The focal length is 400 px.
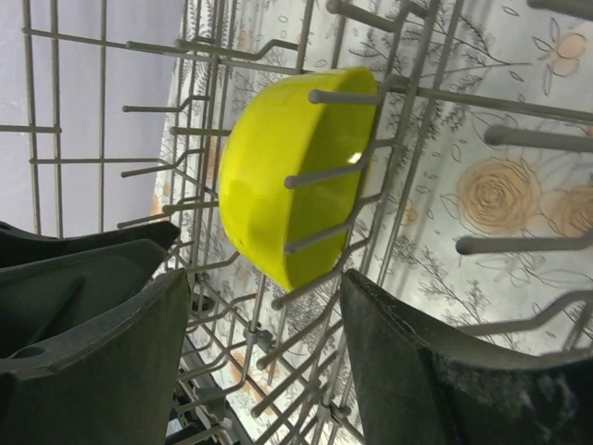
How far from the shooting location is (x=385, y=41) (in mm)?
247

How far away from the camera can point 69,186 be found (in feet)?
1.62

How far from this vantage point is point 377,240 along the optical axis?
0.27 m

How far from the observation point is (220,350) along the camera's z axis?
439 mm

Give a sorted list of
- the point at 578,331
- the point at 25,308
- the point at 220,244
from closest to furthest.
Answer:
1. the point at 25,308
2. the point at 578,331
3. the point at 220,244

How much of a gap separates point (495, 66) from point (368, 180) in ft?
0.31

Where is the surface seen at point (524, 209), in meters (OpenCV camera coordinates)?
(0.110, -0.006, 0.202)

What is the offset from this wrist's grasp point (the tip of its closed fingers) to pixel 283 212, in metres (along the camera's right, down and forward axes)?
(0.007, -0.024, 0.008)

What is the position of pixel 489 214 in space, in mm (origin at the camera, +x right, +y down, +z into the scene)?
(99, -4, 214)

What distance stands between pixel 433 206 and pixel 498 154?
0.04m

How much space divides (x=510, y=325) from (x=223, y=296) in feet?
0.92

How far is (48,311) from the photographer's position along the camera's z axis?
0.537ft

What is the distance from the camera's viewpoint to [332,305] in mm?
298

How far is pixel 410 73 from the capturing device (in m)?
0.24

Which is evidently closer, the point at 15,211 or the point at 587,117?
the point at 587,117

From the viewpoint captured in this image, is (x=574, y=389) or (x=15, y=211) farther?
(x=15, y=211)

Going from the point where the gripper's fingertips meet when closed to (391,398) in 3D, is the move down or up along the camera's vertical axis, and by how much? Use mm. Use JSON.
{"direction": "down", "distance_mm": 19}

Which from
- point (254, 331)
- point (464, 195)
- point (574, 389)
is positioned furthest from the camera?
point (254, 331)

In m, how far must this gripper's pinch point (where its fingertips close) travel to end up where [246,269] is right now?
0.24

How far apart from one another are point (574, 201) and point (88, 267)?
21.7cm

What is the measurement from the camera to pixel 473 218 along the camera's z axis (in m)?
0.22

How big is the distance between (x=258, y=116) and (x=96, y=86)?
36.9cm

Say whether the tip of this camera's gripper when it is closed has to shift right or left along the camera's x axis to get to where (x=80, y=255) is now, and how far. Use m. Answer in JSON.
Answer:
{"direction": "left", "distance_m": 0.080}

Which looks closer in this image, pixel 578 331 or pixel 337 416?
pixel 578 331

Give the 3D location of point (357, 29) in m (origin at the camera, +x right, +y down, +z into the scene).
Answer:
(0.038, -0.124, 0.261)

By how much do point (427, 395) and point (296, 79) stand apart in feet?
0.48

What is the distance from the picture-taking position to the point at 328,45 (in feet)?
0.92
